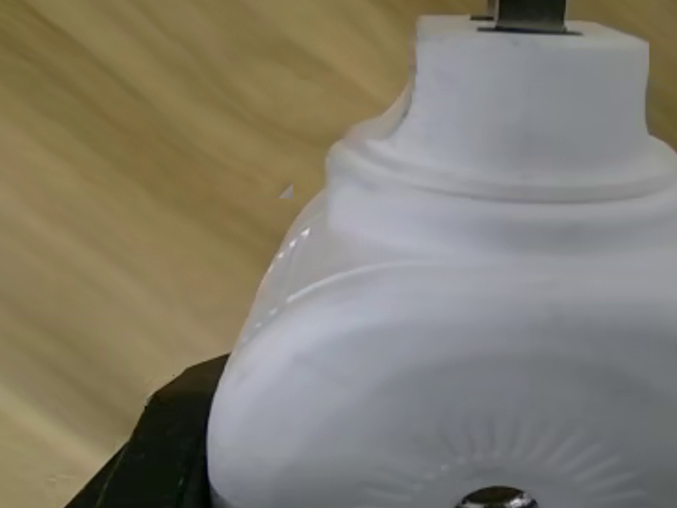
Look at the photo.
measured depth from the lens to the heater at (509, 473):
6.4 cm.
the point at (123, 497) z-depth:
6.4 cm.
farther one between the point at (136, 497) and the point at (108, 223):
The point at (108, 223).
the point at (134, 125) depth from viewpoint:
13.2 cm.
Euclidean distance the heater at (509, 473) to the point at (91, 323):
9.2 cm.
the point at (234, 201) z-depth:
13.1 cm.
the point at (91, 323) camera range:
13.4 cm.
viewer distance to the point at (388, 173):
6.7 cm.
